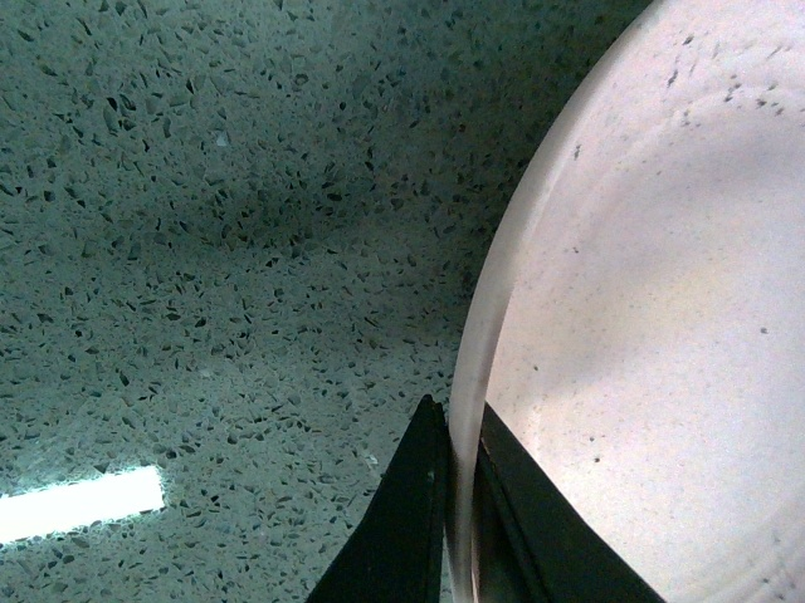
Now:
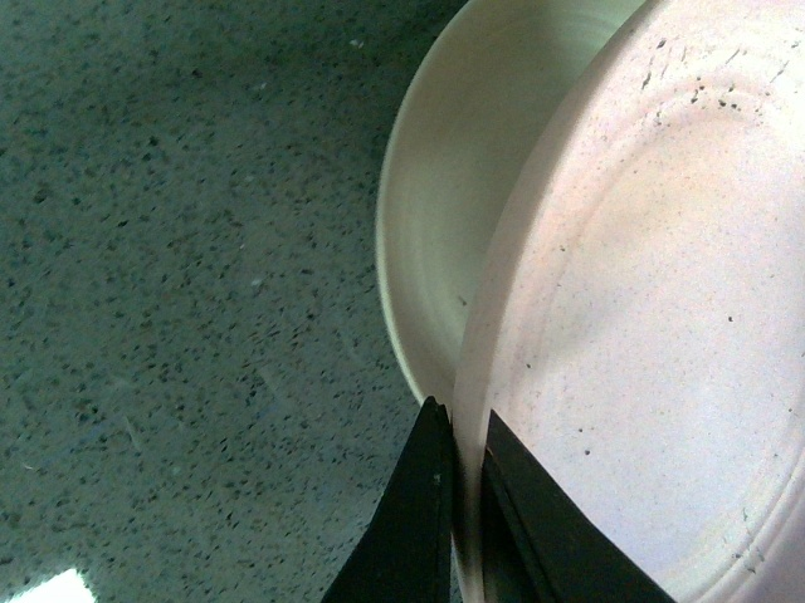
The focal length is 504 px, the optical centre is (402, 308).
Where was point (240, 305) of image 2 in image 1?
out of view
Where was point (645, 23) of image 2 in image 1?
moved
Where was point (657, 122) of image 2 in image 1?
moved
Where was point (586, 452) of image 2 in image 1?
moved
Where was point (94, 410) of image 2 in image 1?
out of view
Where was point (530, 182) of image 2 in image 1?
moved
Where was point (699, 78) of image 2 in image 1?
moved
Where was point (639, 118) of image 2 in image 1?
moved
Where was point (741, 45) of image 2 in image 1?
moved
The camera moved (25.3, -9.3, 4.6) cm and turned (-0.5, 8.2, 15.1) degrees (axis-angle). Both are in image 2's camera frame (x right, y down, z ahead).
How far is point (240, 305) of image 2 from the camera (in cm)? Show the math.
In image 1: out of view, so can't triangulate
Estimated depth ≈ 17.1 cm
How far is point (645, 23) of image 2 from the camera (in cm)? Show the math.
In image 1: it moved, so can't triangulate
Estimated depth ≈ 8.0 cm
